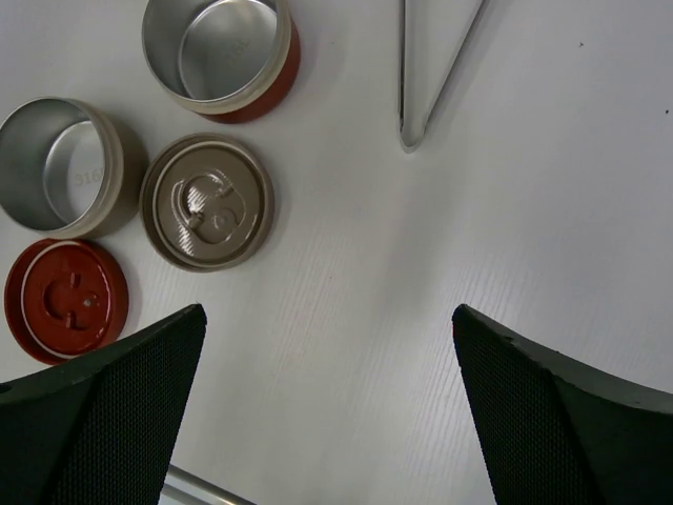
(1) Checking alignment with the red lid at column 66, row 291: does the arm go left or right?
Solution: left
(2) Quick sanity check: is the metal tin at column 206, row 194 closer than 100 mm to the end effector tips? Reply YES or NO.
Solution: NO
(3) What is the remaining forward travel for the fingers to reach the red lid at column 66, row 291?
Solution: roughly 138 mm
